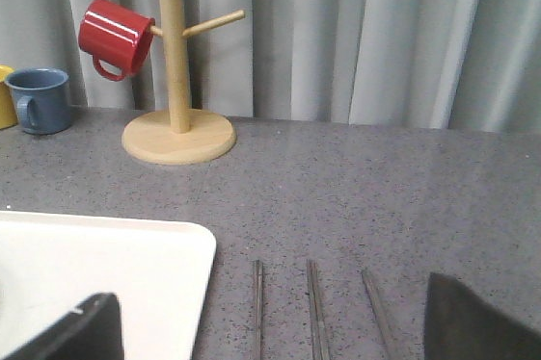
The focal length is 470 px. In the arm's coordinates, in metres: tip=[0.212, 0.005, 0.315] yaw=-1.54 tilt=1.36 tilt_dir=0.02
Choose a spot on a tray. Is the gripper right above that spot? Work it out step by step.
Tray: at (88, 262)
Going straight down, the gripper lands: below the picture
Error right in the picture ≈ -0.166 m
Error up in the picture ≈ 0.246 m
Picture right, in the arm's axes = (cos(yaw), sin(yaw)) = (cos(-1.54), sin(-1.54)) = (0.031, -1.000)
Picture up, in the arm's axes = (-sin(yaw), cos(yaw)) = (1.000, 0.031)
Move = error right * picture right + error up * picture up = -0.166 * (0.031, -1.000) + 0.246 * (1.000, 0.031) = (0.241, 0.174) m
Target = tip + move = (0.212, 0.005) + (0.241, 0.174) = (0.453, 0.179) m
Length of the move = sqrt(0.241^2 + 0.174^2) = 0.297 m
Lined up (within 0.02 m)? 0.297 >= 0.02, so no
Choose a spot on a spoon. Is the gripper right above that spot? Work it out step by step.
Spoon: at (392, 353)
Going straight down, the gripper lands: below the picture
Error right in the picture ≈ 0.088 m
Error up in the picture ≈ 0.157 m
Picture right, in the arm's axes = (cos(yaw), sin(yaw)) = (cos(-1.54), sin(-1.54)) = (0.031, -1.000)
Picture up, in the arm's axes = (-sin(yaw), cos(yaw)) = (1.000, 0.031)
Move = error right * picture right + error up * picture up = 0.088 * (0.031, -1.000) + 0.157 * (1.000, 0.031) = (0.160, -0.083) m
Target = tip + move = (0.212, 0.005) + (0.160, -0.083) = (0.372, -0.078) m
Length of the move = sqrt(0.160^2 + (-0.083)^2) = 0.180 m
Lined up (within 0.02 m)? 0.180 >= 0.02, so no
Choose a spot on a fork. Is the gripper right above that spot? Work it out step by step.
Fork: at (256, 359)
Going straight down, the gripper lands: below the picture
Error right in the picture ≈ -0.014 m
Error up in the picture ≈ 0.150 m
Picture right, in the arm's axes = (cos(yaw), sin(yaw)) = (cos(-1.54), sin(-1.54)) = (0.031, -1.000)
Picture up, in the arm's axes = (-sin(yaw), cos(yaw)) = (1.000, 0.031)
Move = error right * picture right + error up * picture up = -0.014 * (0.031, -1.000) + 0.150 * (1.000, 0.031) = (0.150, 0.019) m
Target = tip + move = (0.212, 0.005) + (0.150, 0.019) = (0.362, 0.024) m
Length of the move = sqrt(0.150^2 + 0.019^2) = 0.151 m
Lined up (within 0.02 m)? 0.151 >= 0.02, so no
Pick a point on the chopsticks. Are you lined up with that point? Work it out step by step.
Chopsticks: at (320, 349)
Going straight down, the gripper lands: below the picture
Error right in the picture ≈ 0.034 m
Error up in the picture ≈ 0.161 m
Picture right, in the arm's axes = (cos(yaw), sin(yaw)) = (cos(-1.54), sin(-1.54)) = (0.031, -1.000)
Picture up, in the arm's axes = (-sin(yaw), cos(yaw)) = (1.000, 0.031)
Move = error right * picture right + error up * picture up = 0.034 * (0.031, -1.000) + 0.161 * (1.000, 0.031) = (0.162, -0.029) m
Target = tip + move = (0.212, 0.005) + (0.162, -0.029) = (0.374, -0.024) m
Length of the move = sqrt(0.162^2 + (-0.029)^2) = 0.165 m
Lined up (within 0.02 m)? 0.165 >= 0.02, so no
